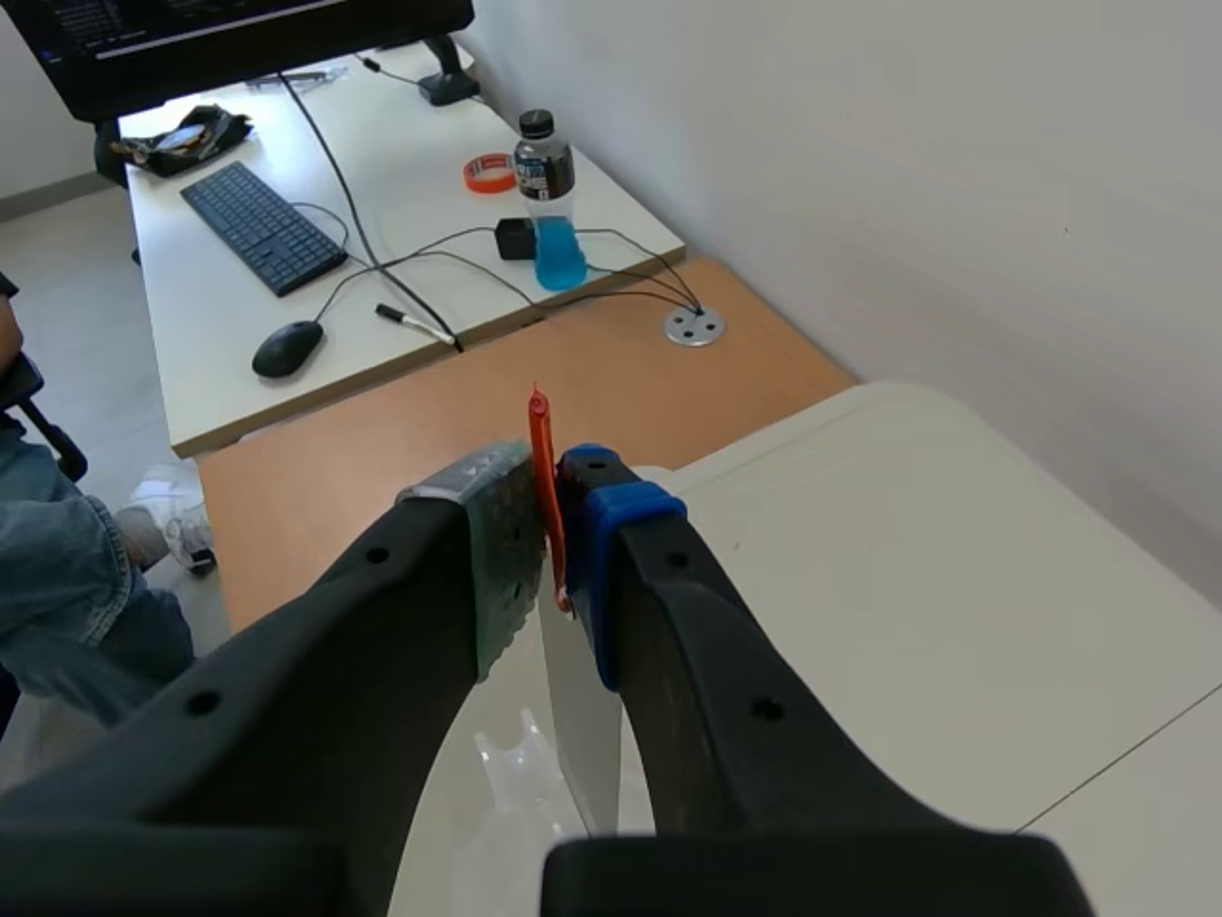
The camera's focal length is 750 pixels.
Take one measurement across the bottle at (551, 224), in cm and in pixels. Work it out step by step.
True span ~ 22.8 cm
Edge pixels: (537, 109), (560, 289)
Apparent span = sqrt((560 - 537)**2 + (289 - 109)**2) = 181 px
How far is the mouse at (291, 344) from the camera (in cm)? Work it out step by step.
True span ~ 9.7 cm
Edge pixels: (261, 375), (315, 321)
Apparent span = sqrt((315 - 261)**2 + (375 - 321)**2) = 76 px
Depth = focal length * true span / apparent span = 750 * 9.7 / 76 = 95.7 cm
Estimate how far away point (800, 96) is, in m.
0.734
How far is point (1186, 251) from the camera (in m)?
0.480
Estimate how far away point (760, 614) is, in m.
0.432
